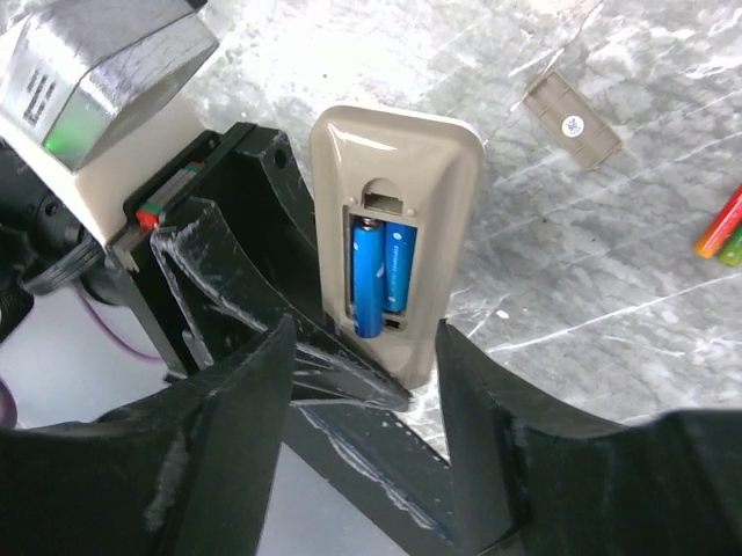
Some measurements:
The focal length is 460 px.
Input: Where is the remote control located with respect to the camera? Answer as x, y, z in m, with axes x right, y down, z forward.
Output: (0.004, -0.027, 0.124)
